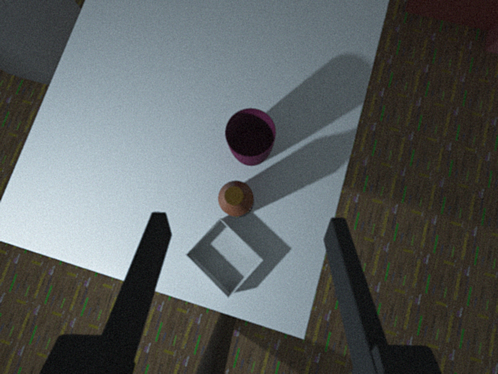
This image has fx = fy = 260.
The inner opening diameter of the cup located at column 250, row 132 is 9 centimeters.
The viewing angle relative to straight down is 8 deg.
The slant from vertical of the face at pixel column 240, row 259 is 90 deg.
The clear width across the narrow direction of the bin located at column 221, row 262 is 9 centimeters.
